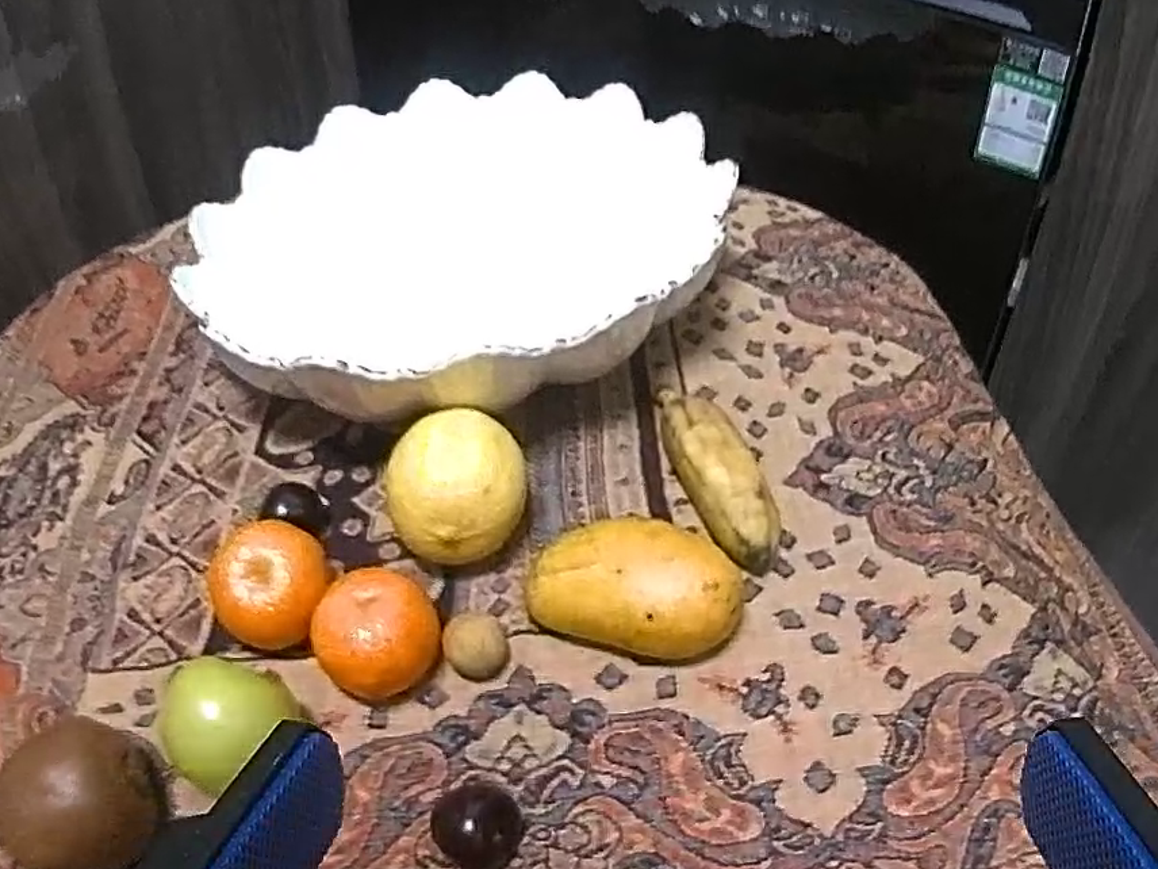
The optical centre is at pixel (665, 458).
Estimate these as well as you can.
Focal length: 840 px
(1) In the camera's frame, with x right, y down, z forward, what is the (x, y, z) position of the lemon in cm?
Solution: [-7.9, 0.0, 28.8]
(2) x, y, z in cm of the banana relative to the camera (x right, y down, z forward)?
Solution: [1.5, -0.5, 32.4]
